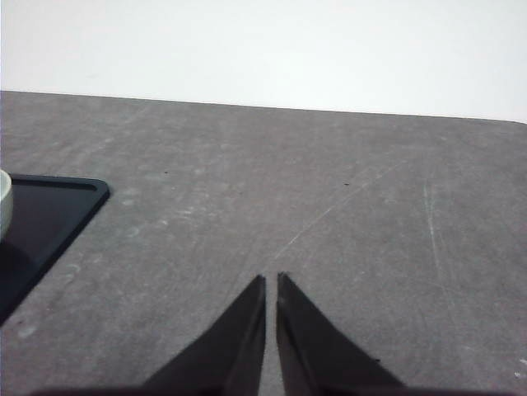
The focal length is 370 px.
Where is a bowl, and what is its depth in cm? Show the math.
Position in the image: (3, 206)
Edges: (6, 172), (6, 232)
Span in the image = 232 - 172 = 60 px
Actual span ≈ 5.1 cm
Distance from the camera = focal length × actual span / span in the image = 370 × 5.1 / 60 = 31.4 cm
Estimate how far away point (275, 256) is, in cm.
33.6
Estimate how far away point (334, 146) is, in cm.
56.3
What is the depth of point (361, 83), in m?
0.679
